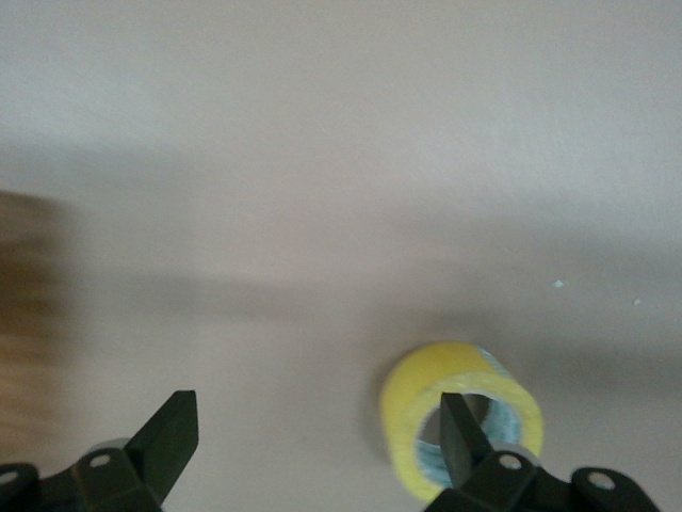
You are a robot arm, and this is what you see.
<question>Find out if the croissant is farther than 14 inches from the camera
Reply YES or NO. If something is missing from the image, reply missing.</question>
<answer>missing</answer>
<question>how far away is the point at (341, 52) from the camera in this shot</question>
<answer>10.4 inches</answer>
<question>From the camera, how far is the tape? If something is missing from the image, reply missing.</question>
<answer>10.6 inches</answer>
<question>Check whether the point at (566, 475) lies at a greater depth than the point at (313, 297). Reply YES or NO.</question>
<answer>YES</answer>
